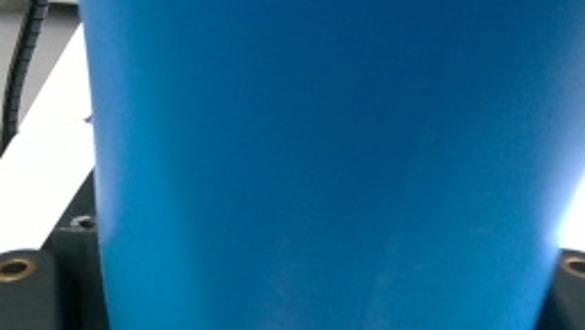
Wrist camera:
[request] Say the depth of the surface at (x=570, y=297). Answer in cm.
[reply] It's 7 centimetres away.
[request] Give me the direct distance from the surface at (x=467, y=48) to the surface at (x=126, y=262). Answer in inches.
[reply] Roughly 2 inches in a straight line.
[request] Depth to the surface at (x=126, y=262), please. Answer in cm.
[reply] Close to 6 centimetres.
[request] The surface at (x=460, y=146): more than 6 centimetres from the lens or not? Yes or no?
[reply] No
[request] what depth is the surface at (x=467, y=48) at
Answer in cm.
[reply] I'd say 4 centimetres.
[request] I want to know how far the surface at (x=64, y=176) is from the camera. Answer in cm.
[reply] Roughly 31 centimetres.
